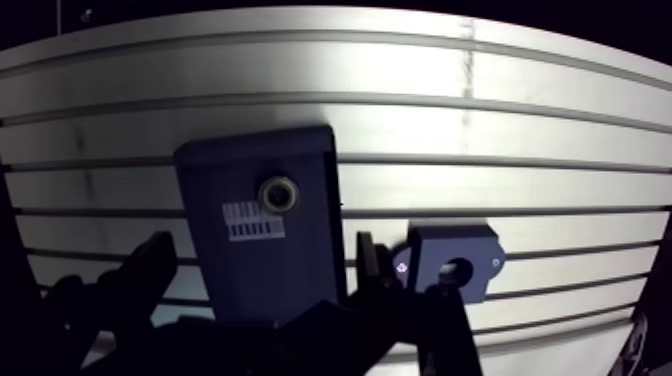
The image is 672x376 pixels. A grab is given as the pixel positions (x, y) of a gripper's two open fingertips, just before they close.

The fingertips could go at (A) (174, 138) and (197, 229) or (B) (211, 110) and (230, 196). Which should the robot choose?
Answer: B

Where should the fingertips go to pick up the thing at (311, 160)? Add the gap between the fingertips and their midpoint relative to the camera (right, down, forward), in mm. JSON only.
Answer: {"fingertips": [[232, 125], [254, 219]], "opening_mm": 81, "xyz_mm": [-72, -20, 308]}

